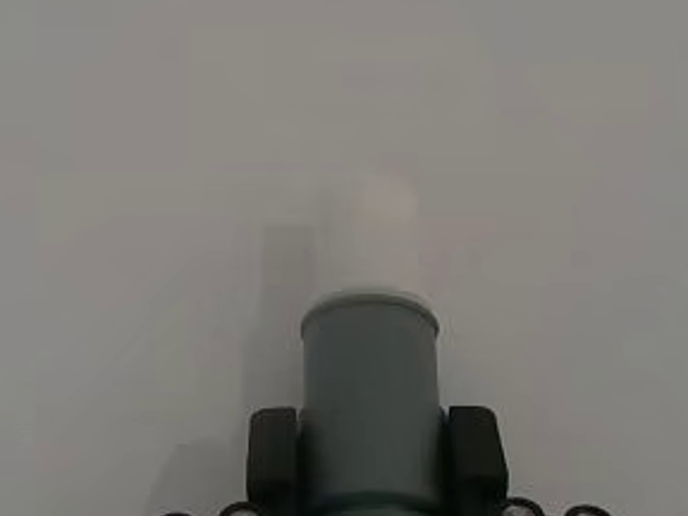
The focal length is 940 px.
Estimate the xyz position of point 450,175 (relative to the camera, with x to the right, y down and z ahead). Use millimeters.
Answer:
(22, -17, 197)

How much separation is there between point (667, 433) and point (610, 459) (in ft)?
0.043

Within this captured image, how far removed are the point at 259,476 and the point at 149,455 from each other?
2.5cm

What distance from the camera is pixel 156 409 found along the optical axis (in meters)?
0.163

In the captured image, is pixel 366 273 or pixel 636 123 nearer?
pixel 366 273

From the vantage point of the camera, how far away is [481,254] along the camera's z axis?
0.187 meters

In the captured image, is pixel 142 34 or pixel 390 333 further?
pixel 142 34

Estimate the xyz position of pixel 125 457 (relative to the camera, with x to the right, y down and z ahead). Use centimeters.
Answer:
(-3.7, 3.4, 15.8)

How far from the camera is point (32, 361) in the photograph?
0.164 m

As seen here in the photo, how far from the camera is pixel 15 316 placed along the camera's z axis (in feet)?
0.550

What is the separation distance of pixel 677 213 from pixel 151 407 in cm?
11.6

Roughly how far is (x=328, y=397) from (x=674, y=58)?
0.126 metres

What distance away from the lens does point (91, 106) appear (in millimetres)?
195

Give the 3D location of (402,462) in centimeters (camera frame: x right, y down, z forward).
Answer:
(0.9, 3.3, 15.0)

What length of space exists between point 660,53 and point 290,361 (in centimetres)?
12.0

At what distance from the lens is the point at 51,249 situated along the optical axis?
17.6 cm

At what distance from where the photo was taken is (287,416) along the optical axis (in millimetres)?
155

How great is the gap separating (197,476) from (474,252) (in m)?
0.070

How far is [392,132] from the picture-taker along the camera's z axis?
0.659ft

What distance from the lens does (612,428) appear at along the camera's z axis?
170 millimetres

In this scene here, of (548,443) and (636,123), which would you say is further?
(636,123)
